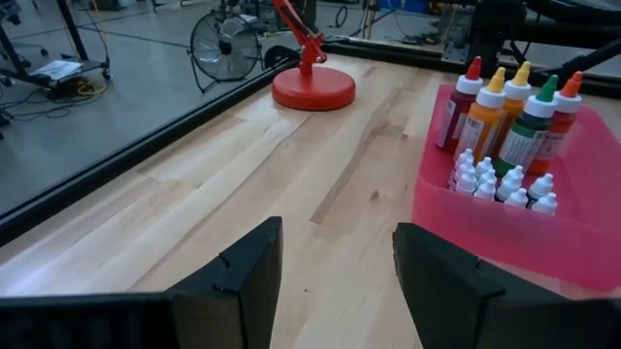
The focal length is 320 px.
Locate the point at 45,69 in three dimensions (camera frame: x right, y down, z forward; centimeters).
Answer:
(-209.9, -84.8, 243.3)

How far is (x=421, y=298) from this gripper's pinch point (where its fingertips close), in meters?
0.035

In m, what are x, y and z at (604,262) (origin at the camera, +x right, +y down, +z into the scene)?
(0.231, 0.067, 0.247)

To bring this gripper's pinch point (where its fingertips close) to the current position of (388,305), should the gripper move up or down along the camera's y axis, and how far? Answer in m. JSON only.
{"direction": "down", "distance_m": 0.084}

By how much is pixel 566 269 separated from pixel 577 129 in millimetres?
251

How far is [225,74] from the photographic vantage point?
7.573ft

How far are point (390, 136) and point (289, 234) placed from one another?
0.823 feet

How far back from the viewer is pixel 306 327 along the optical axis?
0.235m

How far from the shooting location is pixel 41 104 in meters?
2.308

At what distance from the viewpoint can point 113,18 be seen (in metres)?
4.153

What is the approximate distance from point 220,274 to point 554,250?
296 millimetres

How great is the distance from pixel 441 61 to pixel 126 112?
219.3cm

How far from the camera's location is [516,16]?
1.977 ft

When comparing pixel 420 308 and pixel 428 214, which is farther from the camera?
pixel 428 214

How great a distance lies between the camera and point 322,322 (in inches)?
9.40

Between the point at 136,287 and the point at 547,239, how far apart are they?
1.126 ft

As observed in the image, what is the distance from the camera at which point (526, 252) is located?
27.0 cm

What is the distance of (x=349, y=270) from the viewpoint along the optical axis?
279mm

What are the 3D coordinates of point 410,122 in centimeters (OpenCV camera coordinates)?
(16.2, -9.1, 51.9)

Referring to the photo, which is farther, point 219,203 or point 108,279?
point 219,203

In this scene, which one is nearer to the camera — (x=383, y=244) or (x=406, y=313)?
(x=406, y=313)

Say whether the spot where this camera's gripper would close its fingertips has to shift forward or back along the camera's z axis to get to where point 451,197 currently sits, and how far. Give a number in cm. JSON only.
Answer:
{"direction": "forward", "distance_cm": 16.3}

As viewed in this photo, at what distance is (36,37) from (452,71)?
4132mm

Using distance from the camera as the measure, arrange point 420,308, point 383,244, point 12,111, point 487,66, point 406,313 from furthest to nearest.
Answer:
point 12,111
point 487,66
point 383,244
point 406,313
point 420,308

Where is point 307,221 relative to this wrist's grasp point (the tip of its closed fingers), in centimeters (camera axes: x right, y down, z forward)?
(-1.6, 2.7, 22.0)

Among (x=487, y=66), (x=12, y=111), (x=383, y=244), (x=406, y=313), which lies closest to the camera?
(x=406, y=313)

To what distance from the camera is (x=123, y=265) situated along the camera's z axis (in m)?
0.279
